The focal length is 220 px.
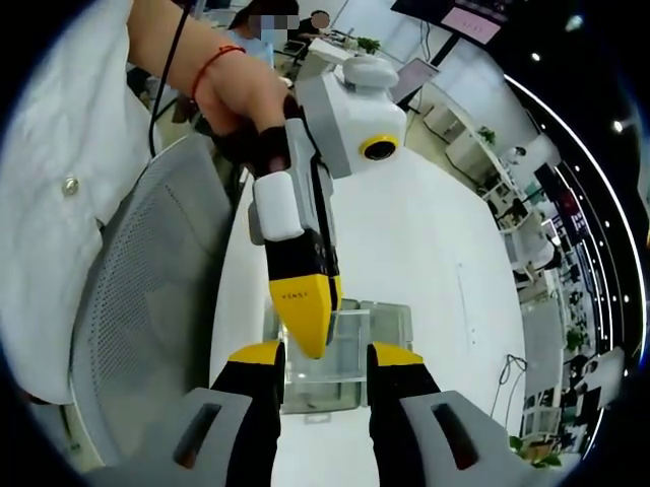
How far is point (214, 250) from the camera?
306 mm

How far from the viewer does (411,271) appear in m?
0.440

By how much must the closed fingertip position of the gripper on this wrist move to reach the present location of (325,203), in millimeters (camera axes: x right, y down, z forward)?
(-4, -96, 36)

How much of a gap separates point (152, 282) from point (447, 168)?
373.7cm

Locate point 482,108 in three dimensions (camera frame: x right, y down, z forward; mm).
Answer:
(3718, -3315, 3202)

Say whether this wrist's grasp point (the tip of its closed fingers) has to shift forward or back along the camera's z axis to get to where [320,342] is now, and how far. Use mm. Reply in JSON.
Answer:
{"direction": "back", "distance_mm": 26}

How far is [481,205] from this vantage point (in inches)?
35.52

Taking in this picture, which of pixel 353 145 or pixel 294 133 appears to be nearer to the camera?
pixel 294 133

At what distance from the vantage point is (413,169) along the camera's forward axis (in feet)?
2.200

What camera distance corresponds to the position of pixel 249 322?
0.269 m

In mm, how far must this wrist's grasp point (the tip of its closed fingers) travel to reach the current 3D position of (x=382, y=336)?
220

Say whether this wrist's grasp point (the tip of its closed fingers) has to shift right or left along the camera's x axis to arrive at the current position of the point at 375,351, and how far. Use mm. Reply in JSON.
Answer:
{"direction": "right", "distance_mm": 20}

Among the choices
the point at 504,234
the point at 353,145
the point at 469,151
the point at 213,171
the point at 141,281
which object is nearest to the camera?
the point at 353,145

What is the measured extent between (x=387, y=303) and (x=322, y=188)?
24.5 centimetres

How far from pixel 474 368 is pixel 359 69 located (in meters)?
0.644

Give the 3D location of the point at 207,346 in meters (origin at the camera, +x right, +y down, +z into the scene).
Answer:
(-0.164, 0.137, 0.244)

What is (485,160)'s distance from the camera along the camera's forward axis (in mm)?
2821

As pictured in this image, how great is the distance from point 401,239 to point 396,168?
27.6 cm

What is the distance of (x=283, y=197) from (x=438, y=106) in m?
5.082

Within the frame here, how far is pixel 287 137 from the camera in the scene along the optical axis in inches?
3.80

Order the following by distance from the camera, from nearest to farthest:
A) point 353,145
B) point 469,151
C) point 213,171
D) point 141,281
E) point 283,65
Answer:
point 353,145 < point 141,281 < point 213,171 < point 283,65 < point 469,151

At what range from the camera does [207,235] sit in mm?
286

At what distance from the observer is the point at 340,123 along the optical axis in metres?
0.107

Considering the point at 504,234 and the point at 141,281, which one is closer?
the point at 141,281

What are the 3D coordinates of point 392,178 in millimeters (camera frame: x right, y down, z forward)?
(193, -203, 575)

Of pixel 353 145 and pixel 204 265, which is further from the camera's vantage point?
pixel 204 265

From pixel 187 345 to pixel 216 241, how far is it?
16.6 cm
